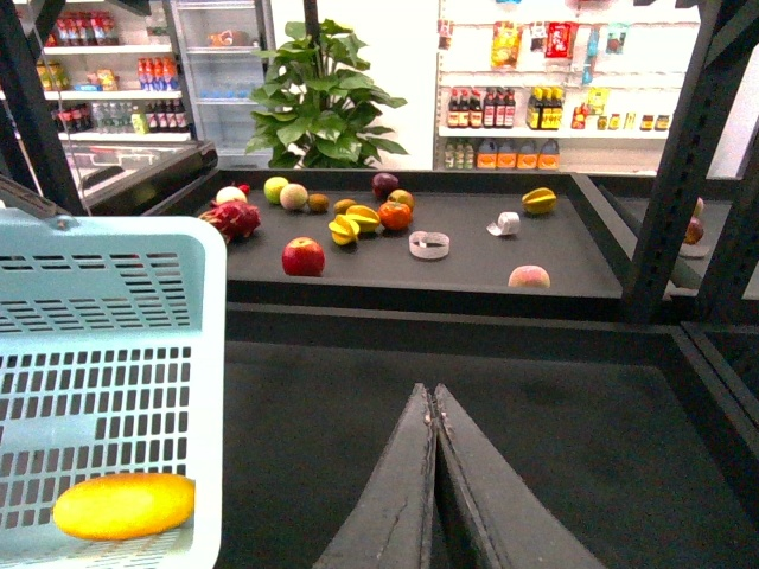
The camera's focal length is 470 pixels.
How far are the pincers' tips from the mango seen at 125,506?
A: 99.5 centimeters
B: 41.1 centimeters
C: 63.9 centimeters
D: 26.4 centimeters
B
